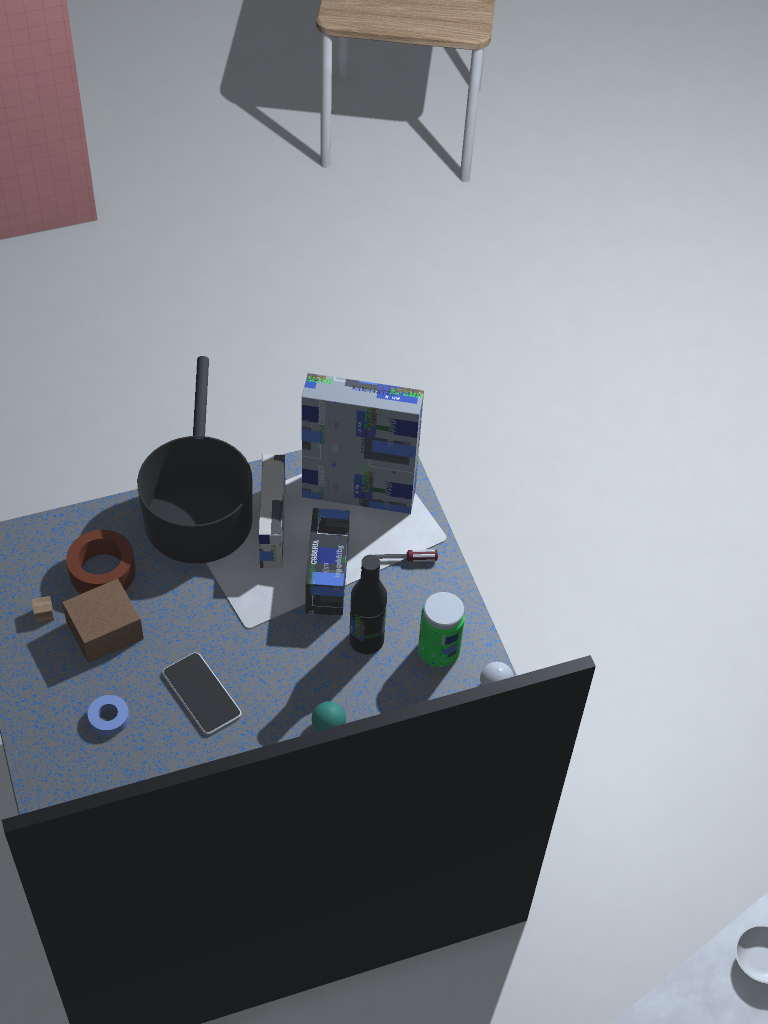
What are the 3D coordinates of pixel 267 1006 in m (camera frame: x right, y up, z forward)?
(-0.216, -0.917, 3.013)

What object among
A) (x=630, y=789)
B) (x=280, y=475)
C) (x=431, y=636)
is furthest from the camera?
(x=630, y=789)

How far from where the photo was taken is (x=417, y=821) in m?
2.602

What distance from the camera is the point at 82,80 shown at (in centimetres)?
457.9

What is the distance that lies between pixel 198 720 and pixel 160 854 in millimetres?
321

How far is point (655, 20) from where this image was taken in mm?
4841

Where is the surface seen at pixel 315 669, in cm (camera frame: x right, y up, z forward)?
(-11.6, -26.6, 274.5)

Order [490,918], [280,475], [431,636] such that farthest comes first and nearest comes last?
[490,918] > [280,475] > [431,636]

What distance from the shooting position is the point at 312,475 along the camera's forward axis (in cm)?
290.2

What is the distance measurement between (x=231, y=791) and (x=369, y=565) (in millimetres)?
465

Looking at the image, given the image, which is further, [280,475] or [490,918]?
[490,918]

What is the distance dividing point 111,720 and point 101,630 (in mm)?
154

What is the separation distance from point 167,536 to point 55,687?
32.2cm

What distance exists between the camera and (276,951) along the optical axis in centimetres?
283.5

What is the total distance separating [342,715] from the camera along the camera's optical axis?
103.98 inches

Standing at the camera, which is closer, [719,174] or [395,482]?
[395,482]

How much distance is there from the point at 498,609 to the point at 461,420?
542 millimetres

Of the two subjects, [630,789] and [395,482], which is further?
[630,789]

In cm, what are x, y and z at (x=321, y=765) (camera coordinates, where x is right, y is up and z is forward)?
(-9.0, -36.5, 233.9)

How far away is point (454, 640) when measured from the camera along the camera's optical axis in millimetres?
2694

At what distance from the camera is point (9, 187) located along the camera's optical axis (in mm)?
4062

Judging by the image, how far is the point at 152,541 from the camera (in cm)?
287.2

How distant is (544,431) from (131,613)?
1448 millimetres
